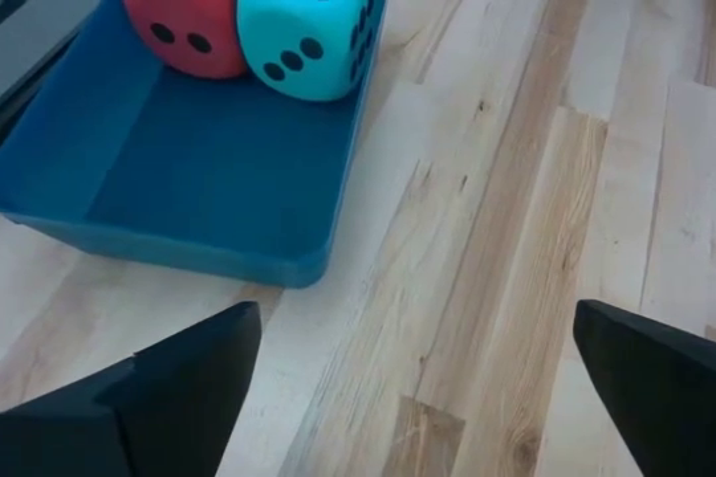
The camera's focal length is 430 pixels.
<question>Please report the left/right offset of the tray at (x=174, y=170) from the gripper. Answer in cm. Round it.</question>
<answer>left by 16 cm</answer>
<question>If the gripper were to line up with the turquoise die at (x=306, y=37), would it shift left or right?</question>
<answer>left</answer>
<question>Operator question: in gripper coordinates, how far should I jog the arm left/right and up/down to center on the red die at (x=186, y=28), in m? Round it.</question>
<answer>left by 0.15 m and up by 0.09 m</answer>
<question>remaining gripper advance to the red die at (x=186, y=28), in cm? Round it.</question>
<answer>23 cm</answer>
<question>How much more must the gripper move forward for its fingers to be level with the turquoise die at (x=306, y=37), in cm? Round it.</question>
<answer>21 cm</answer>
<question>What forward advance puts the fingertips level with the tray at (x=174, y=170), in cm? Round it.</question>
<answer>21 cm</answer>
